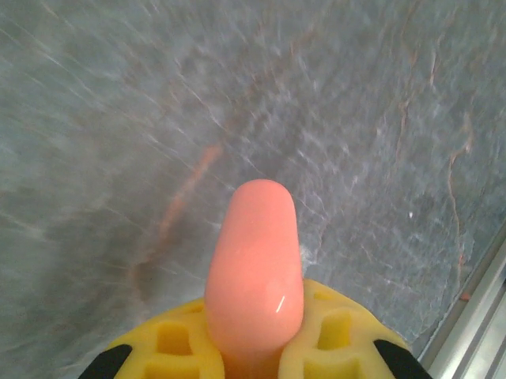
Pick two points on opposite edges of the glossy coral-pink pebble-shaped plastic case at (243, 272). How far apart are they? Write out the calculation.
Actual size ~ 2.1 cm
Edges: (209, 272), (301, 272)
Size in the image = 301 - 209 = 92 px
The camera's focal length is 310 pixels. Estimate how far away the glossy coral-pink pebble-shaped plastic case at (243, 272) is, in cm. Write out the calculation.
Distance from the camera = focal length * actual size / size in the image = 310 * 2.1 / 92 = 7.1 cm
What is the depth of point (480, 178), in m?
0.267
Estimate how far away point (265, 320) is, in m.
0.060
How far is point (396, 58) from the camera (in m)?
0.237
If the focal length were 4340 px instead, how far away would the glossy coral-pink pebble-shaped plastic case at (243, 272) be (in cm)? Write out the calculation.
Distance from the camera = focal length * actual size / size in the image = 4340 * 2.1 / 92 = 99.1 cm
